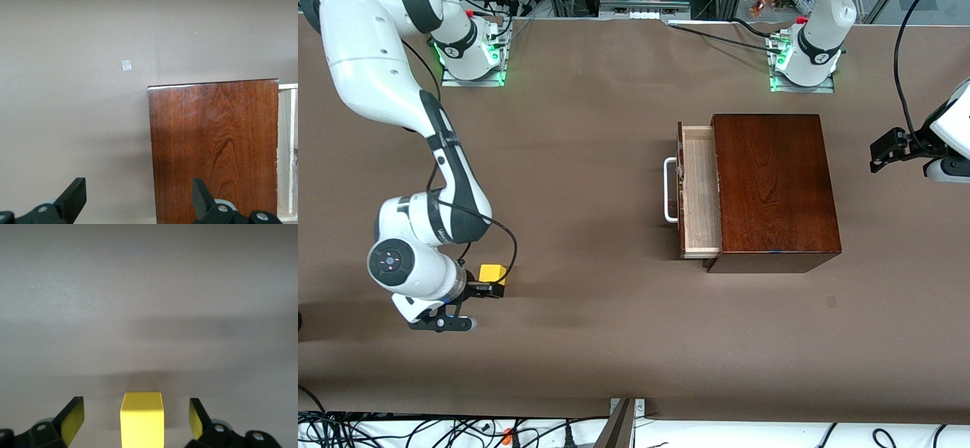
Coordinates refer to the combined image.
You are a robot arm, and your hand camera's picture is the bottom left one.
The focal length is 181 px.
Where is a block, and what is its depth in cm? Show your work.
Position in the image: (142, 420)
Endpoints: (120, 419), (164, 419)
Apparent size = 164 - 120 = 44 px
Real size ~ 4.9 cm
Distance from the camera = focal length * real size / apparent size = 181 * 4.9 / 44 = 20.2 cm
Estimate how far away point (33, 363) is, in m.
0.241
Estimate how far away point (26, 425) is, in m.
0.253
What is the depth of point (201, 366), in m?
0.242
